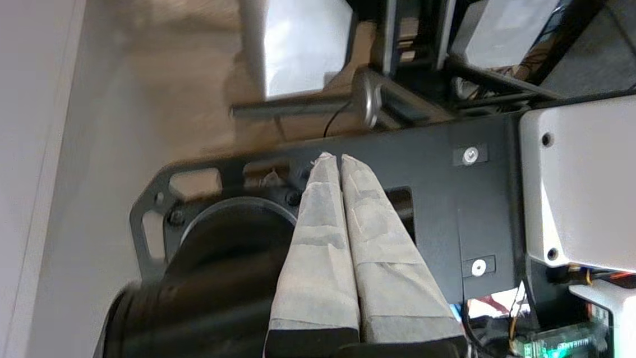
i need the depth for the spot at pixel (617, 42)
Report lengths in centimetres. Number only.
88.5

Depth check: is the spot at pixel (381, 145) in front of the spot at pixel (635, 15) from the camera's point of view?
yep

the depth at the spot at pixel (426, 133)? Report lengths in centimetres. Number only.
28.1

Where along the depth axis is the spot at pixel (391, 12), counting from the camera? Report lengths in centimetres. Number only.
61.7

For this image, determine the depth of the spot at pixel (544, 134). Report lengths in centimetres. Number only.
29.3

